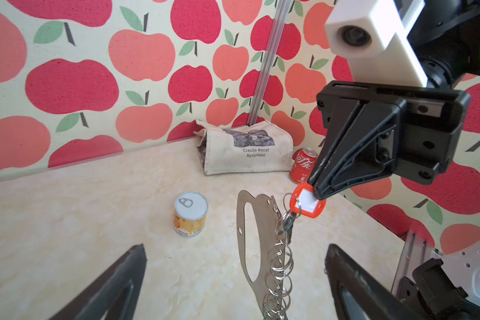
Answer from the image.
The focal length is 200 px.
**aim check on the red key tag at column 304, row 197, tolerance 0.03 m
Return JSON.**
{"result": false}

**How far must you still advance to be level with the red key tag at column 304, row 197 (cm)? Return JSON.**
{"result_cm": 5.2}

